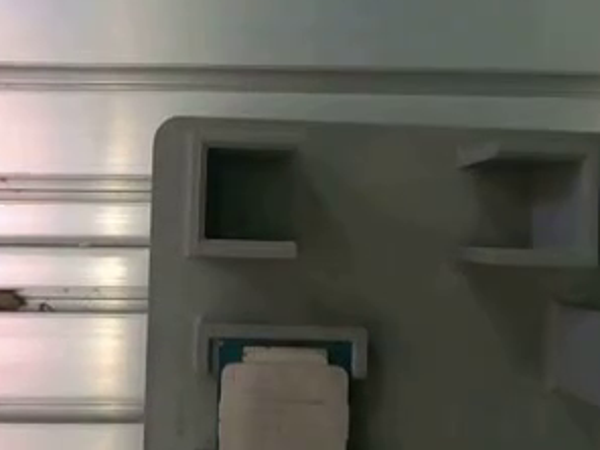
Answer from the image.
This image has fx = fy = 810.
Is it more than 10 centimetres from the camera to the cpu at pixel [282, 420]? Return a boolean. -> True
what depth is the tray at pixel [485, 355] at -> 29.1 centimetres.
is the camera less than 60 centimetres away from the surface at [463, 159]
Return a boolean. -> True
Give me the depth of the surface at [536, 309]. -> 29.3 centimetres.
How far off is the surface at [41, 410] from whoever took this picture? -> 28.2 centimetres.
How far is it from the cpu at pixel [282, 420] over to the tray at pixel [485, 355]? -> 7.7 centimetres.
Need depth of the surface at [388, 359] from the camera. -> 28.8 centimetres.
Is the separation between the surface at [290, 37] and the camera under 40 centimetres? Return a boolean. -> True
